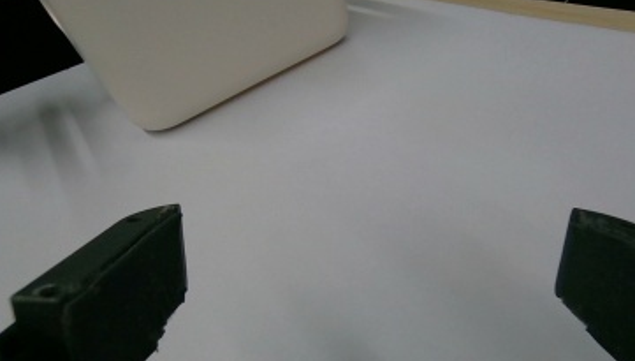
**Question:** Quick one: depth of the surface at <36, 90>, in m?
**Answer:** It's roughly 0.484 metres from the lens.

**Question:** For this image, determine the depth of the surface at <229, 303>. Use m.
**Answer:** I'd estimate 0.201 metres.

**Question:** What distance separates the surface at <106, 155> from the camera, in m?
**Answer:** Roughly 0.340 metres.

**Question:** the depth at the surface at <315, 111>, in m?
**Answer:** That's 0.320 metres.

**Question:** Estimate how far from the lens the surface at <234, 254> is. Use m.
**Answer:** The depth is 0.224 metres.

**Question:** Would you say the surface at <178, 324> sits under 0.12 metres away from the camera?
**Answer:** nope

**Question:** For the log: distance between the surface at <234, 254> and the surface at <178, 324>, in m?
**Answer:** 0.047 metres or so.

**Question:** Not the pixel distance, the real one: how far is the surface at <106, 155> from the surface at <7, 270>, in m?
**Answer:** Estimated: 0.117 metres.

